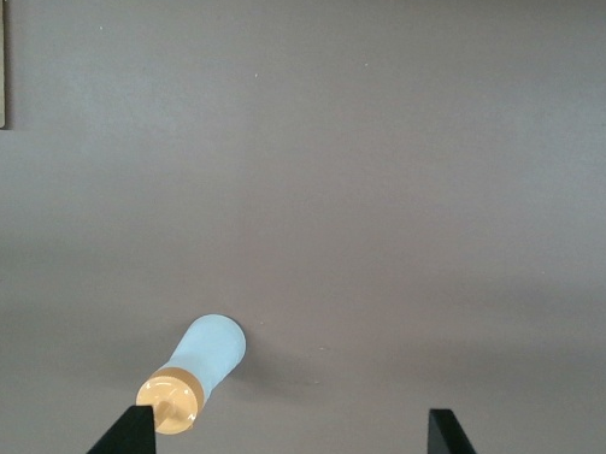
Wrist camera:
Query: How far must the arm move sideways so the gripper is aligned with the bottle at pixel (211, 348)?
Result: Estimate: 99 mm to the left.
Query: The bottle at pixel (211, 348): how far in front of the fingers, along the direction the hand points?
Result: I'd say 291 mm.
